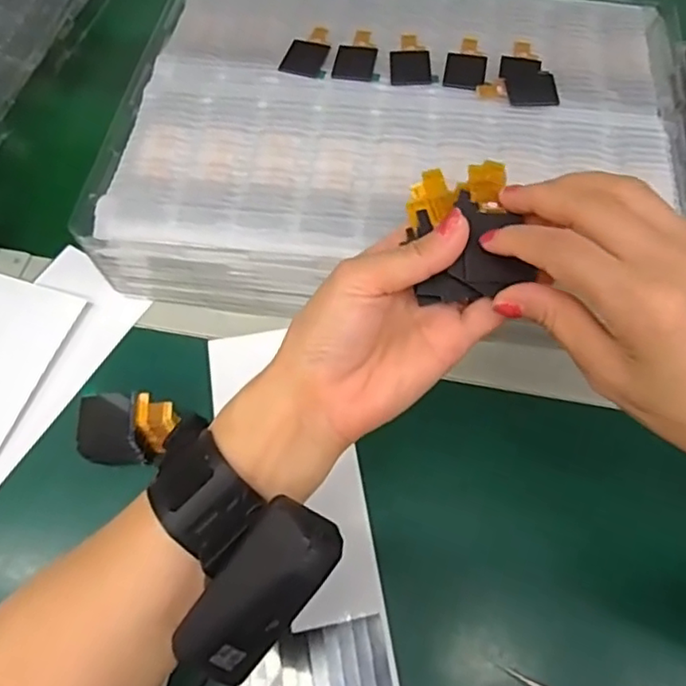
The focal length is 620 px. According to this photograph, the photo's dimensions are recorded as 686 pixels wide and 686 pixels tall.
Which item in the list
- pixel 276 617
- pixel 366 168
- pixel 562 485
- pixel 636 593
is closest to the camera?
pixel 276 617

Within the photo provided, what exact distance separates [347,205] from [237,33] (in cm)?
17.7

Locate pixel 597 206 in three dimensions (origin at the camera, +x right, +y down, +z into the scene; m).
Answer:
(0.102, -0.054, 0.238)

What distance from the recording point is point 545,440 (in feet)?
2.000

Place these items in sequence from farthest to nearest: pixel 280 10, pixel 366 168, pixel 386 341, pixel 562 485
pixel 562 485 → pixel 280 10 → pixel 366 168 → pixel 386 341

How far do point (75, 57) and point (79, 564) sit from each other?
0.471 m

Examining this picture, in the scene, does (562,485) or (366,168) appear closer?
(366,168)

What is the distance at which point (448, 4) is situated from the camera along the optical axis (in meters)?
0.437

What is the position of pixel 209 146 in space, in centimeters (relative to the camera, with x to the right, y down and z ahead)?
(-8.5, -12.7, 39.4)

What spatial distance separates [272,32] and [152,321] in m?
0.222

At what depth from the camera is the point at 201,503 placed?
0.856ft

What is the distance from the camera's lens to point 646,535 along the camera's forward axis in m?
0.533

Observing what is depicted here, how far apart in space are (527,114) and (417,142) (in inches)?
2.97

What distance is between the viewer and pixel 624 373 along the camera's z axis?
9.14 inches

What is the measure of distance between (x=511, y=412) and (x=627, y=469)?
12.1cm

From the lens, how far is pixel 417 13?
0.431 metres

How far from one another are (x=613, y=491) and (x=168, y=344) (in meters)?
0.406

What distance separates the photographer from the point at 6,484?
397 mm

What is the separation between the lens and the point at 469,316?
280mm

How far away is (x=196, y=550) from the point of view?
0.262 meters

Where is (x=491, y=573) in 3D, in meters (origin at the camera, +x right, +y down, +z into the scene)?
(0.145, 0.221, 0.616)

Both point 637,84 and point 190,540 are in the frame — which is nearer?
point 190,540

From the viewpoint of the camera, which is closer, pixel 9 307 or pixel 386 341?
pixel 386 341
